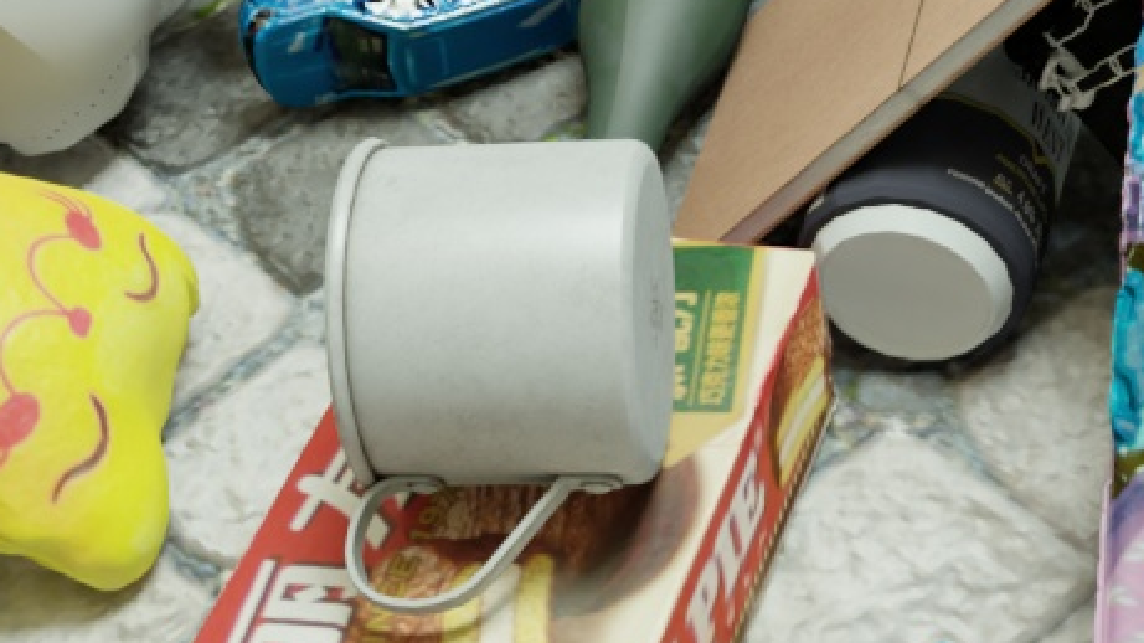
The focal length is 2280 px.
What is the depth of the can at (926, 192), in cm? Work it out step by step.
Endpoints: (836, 329), (1081, 123)
Physical span ≈ 9.1 cm
Apparent span = sqrt((1081 - 836)^2 + (329 - 123)^2) = 320 px
Depth = focal length * physical span / apparent span = 2280 * 9.1 / 320 = 64.8 cm
